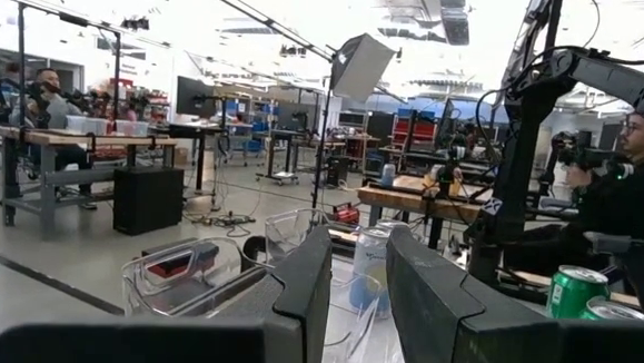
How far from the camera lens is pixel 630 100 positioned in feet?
1.419

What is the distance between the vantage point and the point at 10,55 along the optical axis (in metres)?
4.083

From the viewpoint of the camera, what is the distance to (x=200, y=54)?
546.3cm

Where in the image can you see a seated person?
(626, 192)

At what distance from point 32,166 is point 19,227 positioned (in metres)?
0.547

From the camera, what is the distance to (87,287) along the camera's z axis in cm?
228.7

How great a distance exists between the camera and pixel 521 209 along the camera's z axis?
0.650 metres

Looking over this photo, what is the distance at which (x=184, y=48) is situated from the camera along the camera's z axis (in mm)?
5336

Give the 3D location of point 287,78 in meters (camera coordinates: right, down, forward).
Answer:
(-0.536, -1.609, 5.655)

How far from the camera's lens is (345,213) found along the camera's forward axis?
10.779ft

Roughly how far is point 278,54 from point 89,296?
4330 millimetres

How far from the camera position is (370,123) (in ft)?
17.280

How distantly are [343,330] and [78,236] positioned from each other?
11.080ft

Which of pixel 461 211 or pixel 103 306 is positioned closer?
pixel 461 211

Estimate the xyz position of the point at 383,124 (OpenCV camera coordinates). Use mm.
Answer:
(884, -826, 5195)

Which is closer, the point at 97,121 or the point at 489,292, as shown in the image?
the point at 489,292

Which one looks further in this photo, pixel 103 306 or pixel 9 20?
pixel 9 20

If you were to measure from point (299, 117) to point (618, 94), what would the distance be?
17.427 ft
